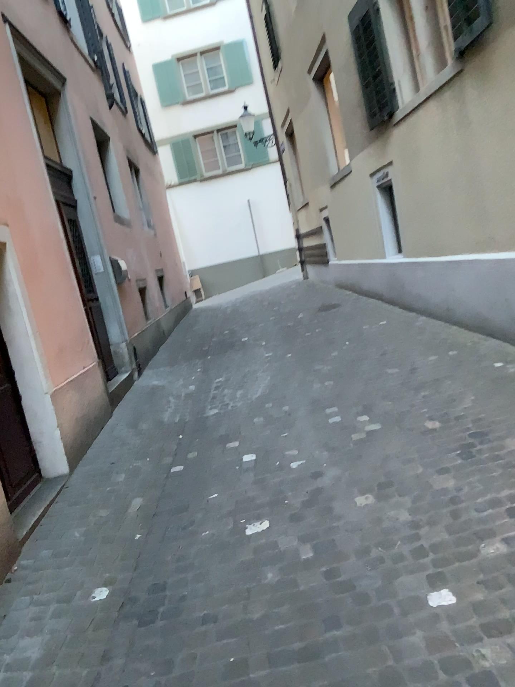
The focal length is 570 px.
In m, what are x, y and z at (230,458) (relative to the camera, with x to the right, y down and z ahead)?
(-0.17, 0.82, 3.81)

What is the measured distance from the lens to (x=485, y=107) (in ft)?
14.9

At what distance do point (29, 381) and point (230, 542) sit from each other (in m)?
1.92

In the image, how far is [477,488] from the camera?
2.68 metres

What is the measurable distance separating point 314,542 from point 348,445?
1.03m

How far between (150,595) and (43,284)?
2601mm

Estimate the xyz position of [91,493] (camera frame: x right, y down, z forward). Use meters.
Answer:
(-1.05, 1.01, 3.63)

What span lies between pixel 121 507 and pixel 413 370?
258 centimetres

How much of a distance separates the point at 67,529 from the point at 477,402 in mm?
2638

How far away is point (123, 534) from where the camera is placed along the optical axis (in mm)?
3059

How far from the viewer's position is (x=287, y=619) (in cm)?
214

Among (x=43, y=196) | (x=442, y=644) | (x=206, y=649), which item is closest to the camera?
(x=442, y=644)

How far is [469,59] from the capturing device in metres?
4.62

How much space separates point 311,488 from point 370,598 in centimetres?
100

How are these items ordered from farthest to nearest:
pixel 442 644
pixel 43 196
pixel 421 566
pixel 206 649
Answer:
1. pixel 43 196
2. pixel 421 566
3. pixel 206 649
4. pixel 442 644

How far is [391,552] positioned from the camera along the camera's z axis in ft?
7.80

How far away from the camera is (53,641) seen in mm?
2279

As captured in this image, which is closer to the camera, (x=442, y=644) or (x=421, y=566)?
(x=442, y=644)

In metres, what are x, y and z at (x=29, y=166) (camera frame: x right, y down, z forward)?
(-1.74, -1.30, 4.37)

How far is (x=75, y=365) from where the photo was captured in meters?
4.58

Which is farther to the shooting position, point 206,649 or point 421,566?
point 421,566

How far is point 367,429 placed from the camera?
3729 mm
